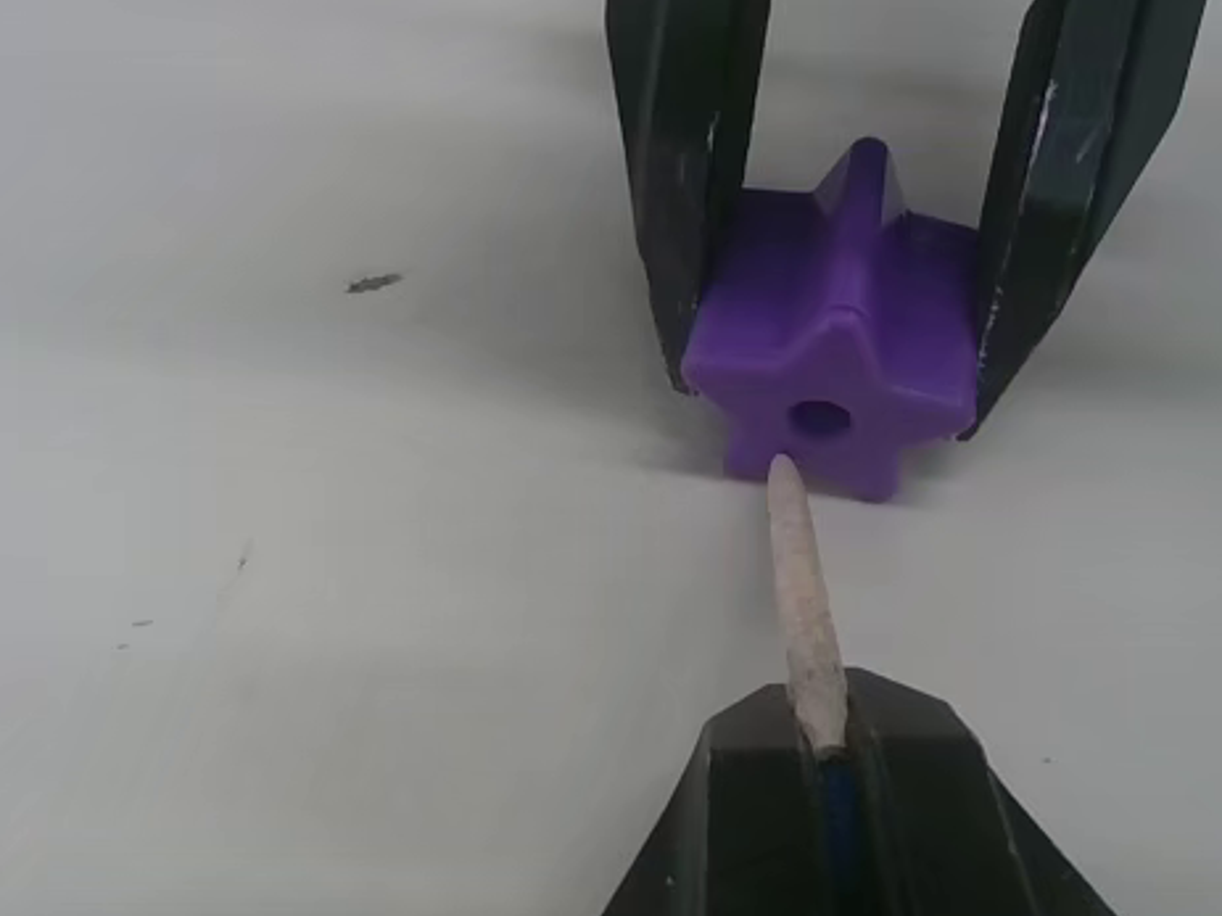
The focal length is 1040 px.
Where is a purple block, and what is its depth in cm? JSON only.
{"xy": [832, 347], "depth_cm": 10.8}
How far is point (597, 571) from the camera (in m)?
0.13
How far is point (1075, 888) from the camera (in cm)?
6.7
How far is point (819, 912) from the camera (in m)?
0.06
